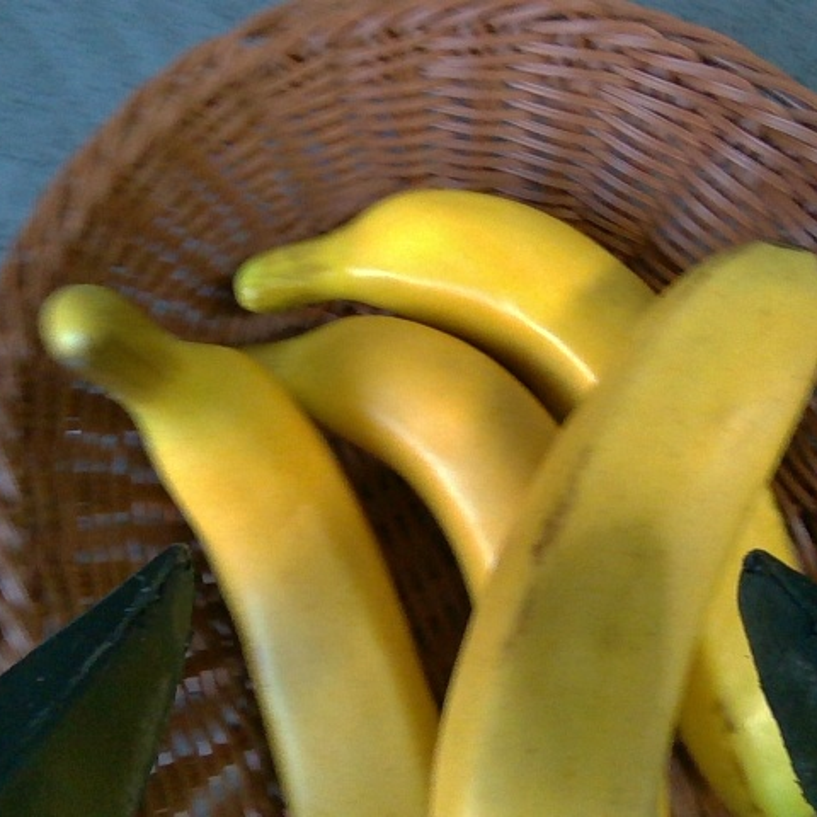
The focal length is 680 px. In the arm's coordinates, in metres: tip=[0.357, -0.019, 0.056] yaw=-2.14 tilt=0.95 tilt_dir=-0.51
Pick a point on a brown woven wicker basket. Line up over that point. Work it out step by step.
Brown woven wicker basket: pixel (611, 114)
Spot straight below the gripper: (463, 596)
Gap right in the image ≈ 0.046 m
Gap up in the image ≈ 0.140 m
Image right, in the arm's axes = (cos(yaw), sin(yaw)) = (cos(-2.14), sin(-2.14)) = (-0.539, -0.842)
Image up, in the arm's axes = (-sin(yaw), cos(yaw)) = (0.842, -0.539)
Move = gap right · image right + gap up · image up = 0.046 · (-0.539, -0.842) + 0.140 · (0.842, -0.539) = (0.093, -0.114) m
Target = tip + move = (0.357, -0.019) + (0.093, -0.114) = (0.450, -0.133) m
Distance to move = √(0.093² + (-0.114)²) = 0.147 m
Lined up to begin with (within 0.02 m)? 0.147 ≥ 0.02, so no
